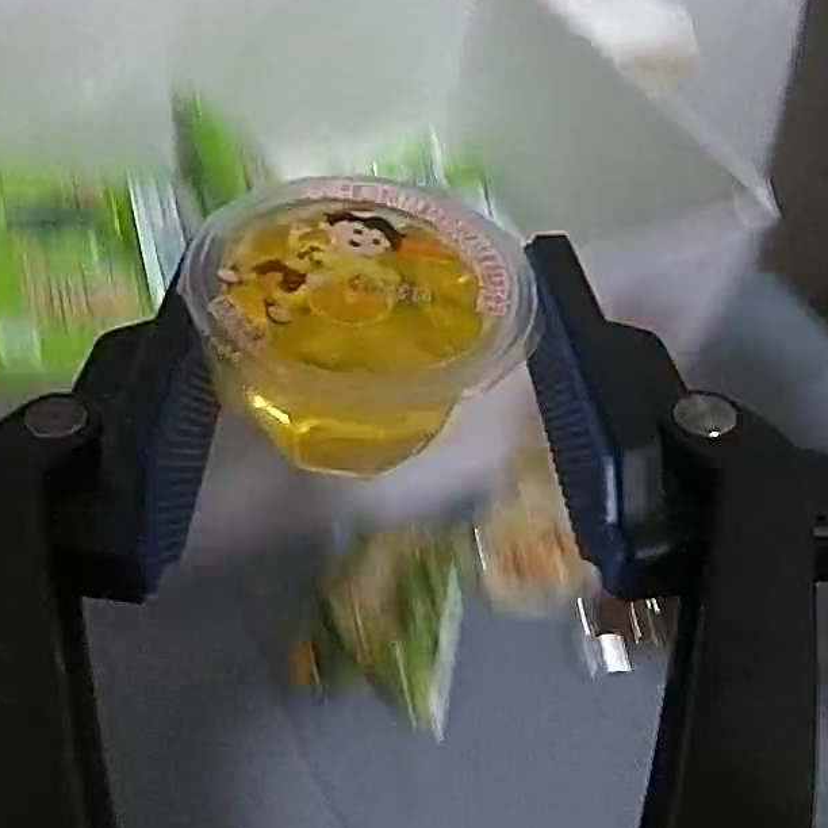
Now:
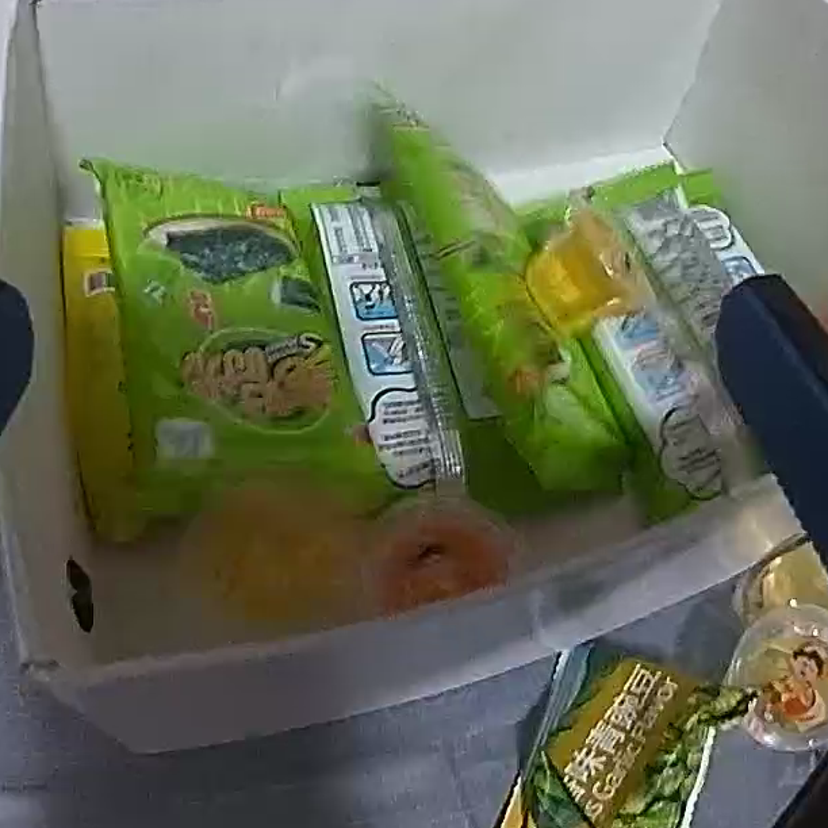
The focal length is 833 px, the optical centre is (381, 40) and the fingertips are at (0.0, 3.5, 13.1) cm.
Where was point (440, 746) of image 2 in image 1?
[236, 605]
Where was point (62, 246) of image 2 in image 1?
out of view
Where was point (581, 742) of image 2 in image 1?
[351, 598]
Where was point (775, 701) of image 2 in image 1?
[518, 563]
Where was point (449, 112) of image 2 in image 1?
[241, 107]
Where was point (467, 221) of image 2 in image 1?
[249, 190]
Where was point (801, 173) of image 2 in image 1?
[547, 154]
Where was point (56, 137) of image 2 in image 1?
out of view
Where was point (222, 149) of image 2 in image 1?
[54, 138]
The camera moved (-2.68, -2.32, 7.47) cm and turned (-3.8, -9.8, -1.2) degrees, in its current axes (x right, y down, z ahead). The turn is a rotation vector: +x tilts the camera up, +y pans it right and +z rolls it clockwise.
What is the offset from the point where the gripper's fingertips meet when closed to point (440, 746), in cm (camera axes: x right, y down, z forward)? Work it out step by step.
In image 1: (236, 605)
Lens distortion: too large to triangulate
Estimated depth ≈ 16.6 cm
Right of the camera ≈ 1.6 cm
Down from the camera ≈ 19.3 cm
From the fingertips = (right, down, depth) − fingertips = (1.6, 19.3, 16.6) − (0.0, 3.5, 13.1) = (1.6, 15.8, 3.5) cm
Between the fingers? no
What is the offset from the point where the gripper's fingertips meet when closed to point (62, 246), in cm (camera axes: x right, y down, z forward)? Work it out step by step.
In image 1: out of view, so can't triangulate
Estimated depth ≈ 27.1 cm
Right of the camera ≈ -11.2 cm
Down from the camera ≈ 7.2 cm
From the fingertips = (right, down, depth) − fingertips = (-11.2, 7.2, 27.1) − (0.0, 3.5, 13.1) = (-11.2, 3.7, 14.0) cm
Between the fingers? no
